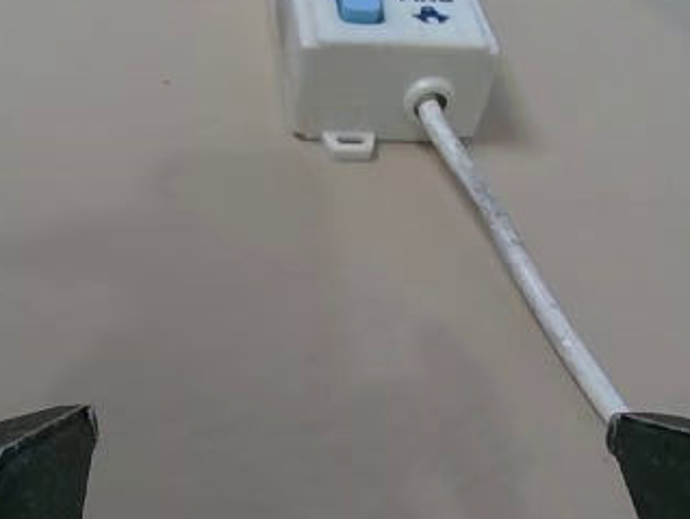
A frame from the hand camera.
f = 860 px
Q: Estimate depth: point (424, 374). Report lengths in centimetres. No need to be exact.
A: It's about 22 centimetres away.
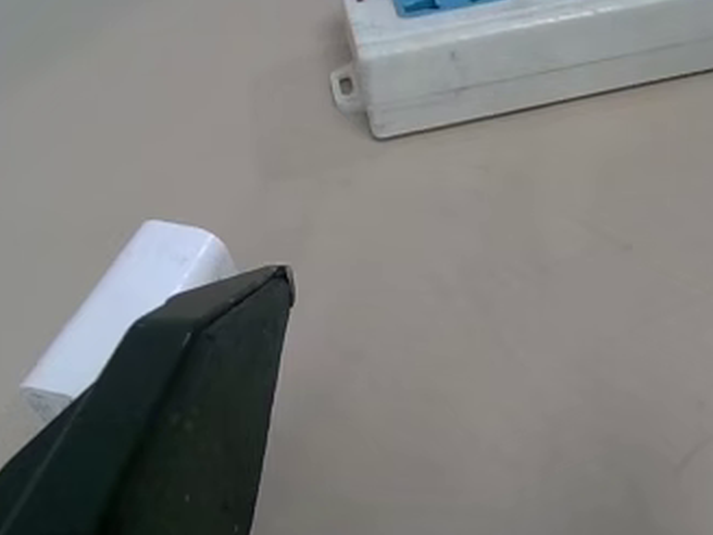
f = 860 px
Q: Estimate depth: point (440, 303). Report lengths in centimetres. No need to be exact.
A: It's about 22 centimetres away.
